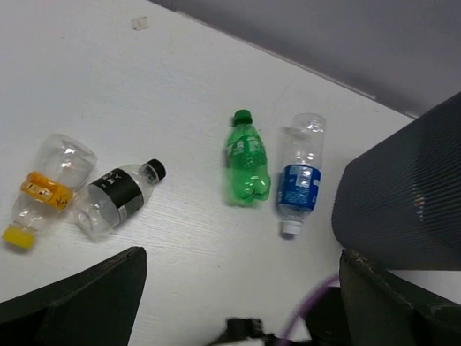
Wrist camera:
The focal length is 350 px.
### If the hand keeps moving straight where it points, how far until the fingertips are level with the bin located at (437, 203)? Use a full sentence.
For the fingertips to be even with the bin located at (437, 203), the arm must advance 20.8 cm.

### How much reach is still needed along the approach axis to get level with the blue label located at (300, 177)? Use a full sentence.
The forward distance from the fingertips along the gripper's pointing direction to the blue label located at (300, 177) is 32.9 cm.

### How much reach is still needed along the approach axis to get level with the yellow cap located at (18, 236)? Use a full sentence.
Along the tool axis, the yellow cap located at (18, 236) sits beyond the tool tip by 15.8 cm.

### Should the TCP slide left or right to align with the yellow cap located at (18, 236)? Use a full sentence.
For alignment with the yellow cap located at (18, 236), the direction of travel is left.

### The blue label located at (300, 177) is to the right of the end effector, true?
yes

